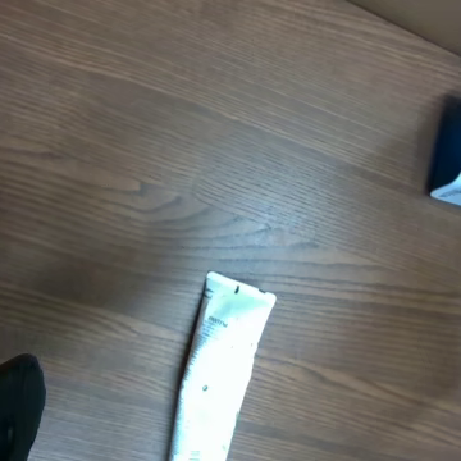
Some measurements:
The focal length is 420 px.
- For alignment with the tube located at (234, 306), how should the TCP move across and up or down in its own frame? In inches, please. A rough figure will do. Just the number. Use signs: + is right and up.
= -1, -6
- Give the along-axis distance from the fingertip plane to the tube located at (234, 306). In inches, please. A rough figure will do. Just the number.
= 10
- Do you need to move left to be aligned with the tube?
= yes
